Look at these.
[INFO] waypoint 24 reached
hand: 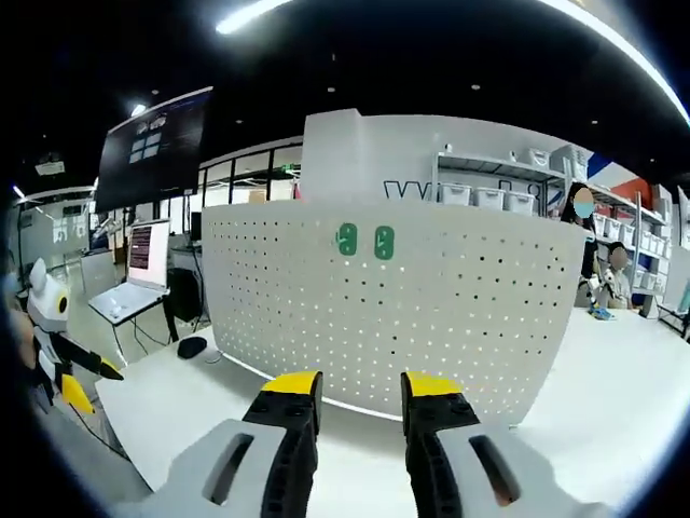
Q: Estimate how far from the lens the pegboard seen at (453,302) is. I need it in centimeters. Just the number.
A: 28.2
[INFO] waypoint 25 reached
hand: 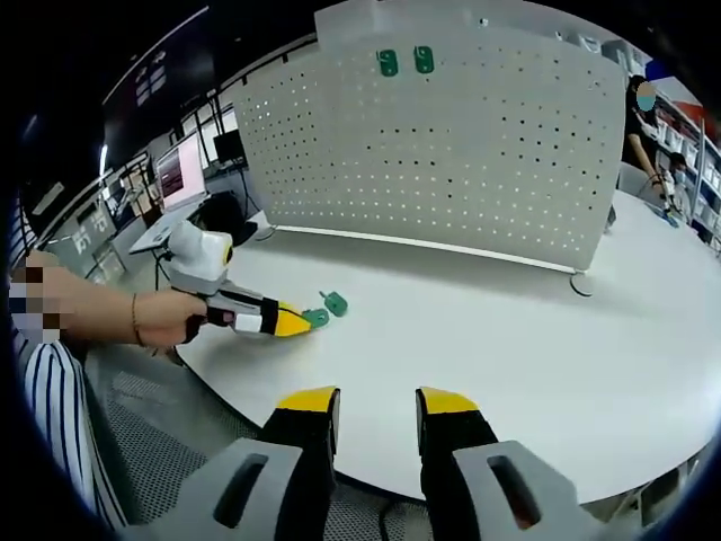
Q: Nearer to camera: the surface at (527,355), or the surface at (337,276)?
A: surface at (527,355)
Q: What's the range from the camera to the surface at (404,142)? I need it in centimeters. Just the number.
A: 31.4
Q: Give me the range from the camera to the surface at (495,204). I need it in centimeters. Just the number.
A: 31.8
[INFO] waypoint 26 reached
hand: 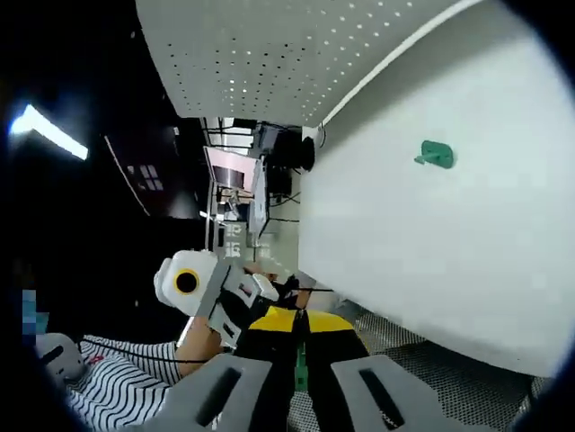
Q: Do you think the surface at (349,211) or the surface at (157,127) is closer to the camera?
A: surface at (349,211)
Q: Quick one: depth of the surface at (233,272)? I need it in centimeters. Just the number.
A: 19.3
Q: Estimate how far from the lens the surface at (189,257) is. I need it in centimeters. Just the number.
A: 16.7
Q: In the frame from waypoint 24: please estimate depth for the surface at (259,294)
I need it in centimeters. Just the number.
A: 39.3
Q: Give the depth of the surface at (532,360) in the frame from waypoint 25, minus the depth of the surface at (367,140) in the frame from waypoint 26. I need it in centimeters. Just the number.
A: -5.2
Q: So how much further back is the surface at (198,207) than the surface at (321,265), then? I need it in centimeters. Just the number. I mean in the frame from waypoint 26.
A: 42.9
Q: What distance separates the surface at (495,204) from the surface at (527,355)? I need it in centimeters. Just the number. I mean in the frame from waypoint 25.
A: 22.1
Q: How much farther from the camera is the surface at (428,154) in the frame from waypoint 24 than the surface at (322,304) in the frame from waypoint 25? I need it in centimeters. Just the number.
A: 212.3
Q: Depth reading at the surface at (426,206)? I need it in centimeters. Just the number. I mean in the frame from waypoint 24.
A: 27.3
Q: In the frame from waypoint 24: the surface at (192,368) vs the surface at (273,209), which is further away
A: surface at (192,368)
